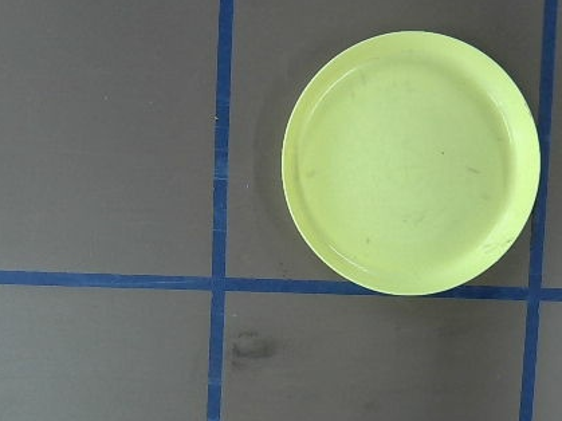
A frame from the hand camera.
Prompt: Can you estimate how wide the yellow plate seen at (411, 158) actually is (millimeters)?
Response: Around 183 millimeters across.

